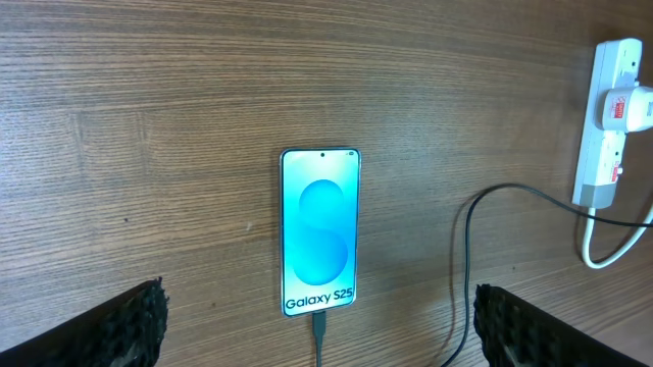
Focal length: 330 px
**From the wrist camera view, how far is the phone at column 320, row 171 from the fingertips? Roughly is fine.**
18 cm

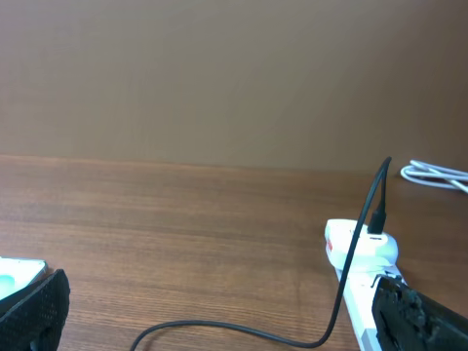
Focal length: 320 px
**From the wrist camera view, how far is the phone from the fingertips? Roughly is fine.**
35 cm

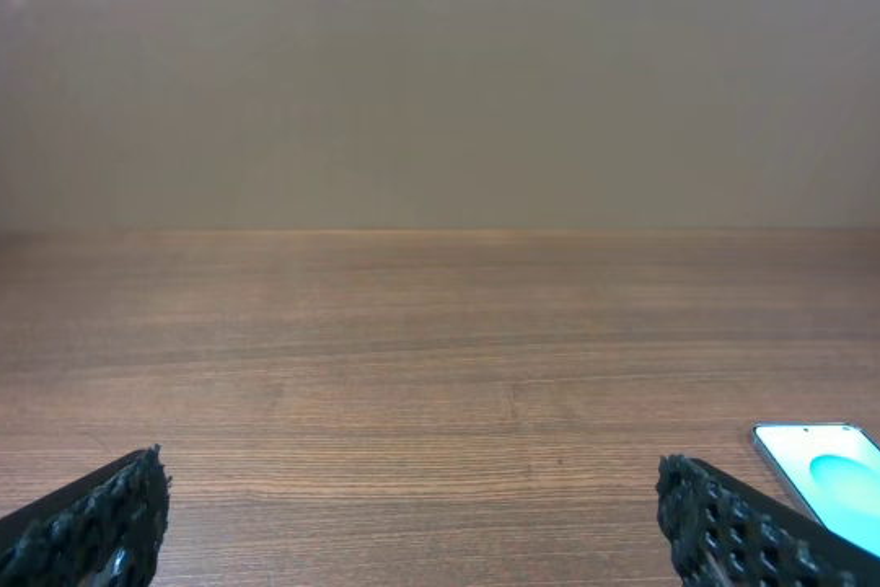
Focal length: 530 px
**From the wrist camera view, how far is the phone from the fingertips? Roughly is fine.**
33 cm

